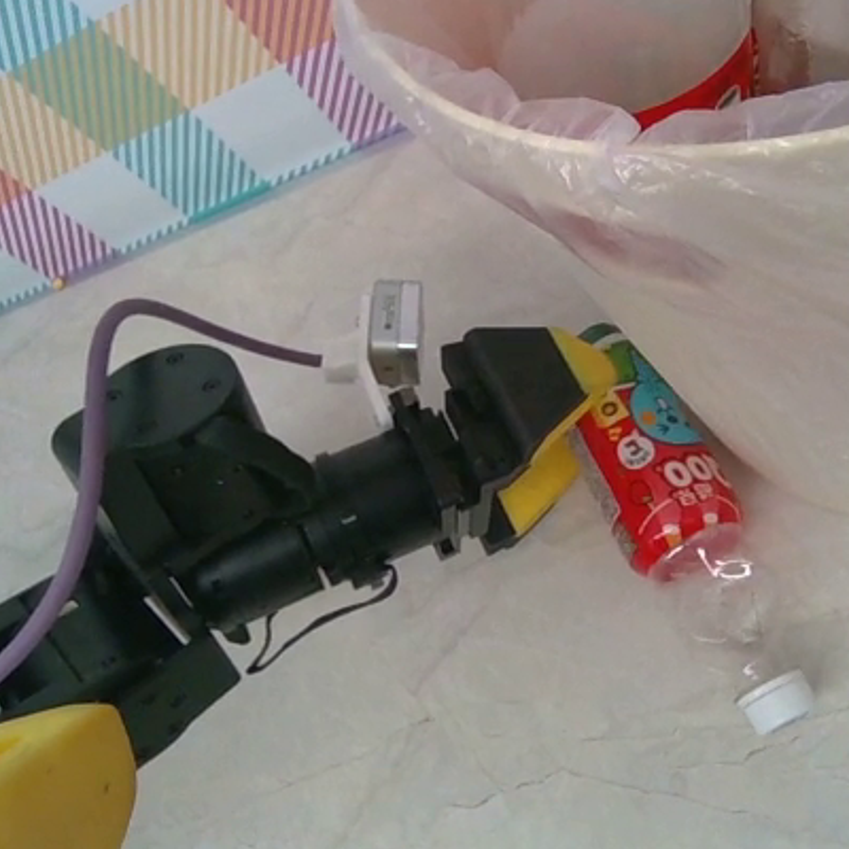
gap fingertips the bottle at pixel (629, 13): 220 millimetres.
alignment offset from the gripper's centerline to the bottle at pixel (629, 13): Right 28 millimetres / up 75 millimetres.
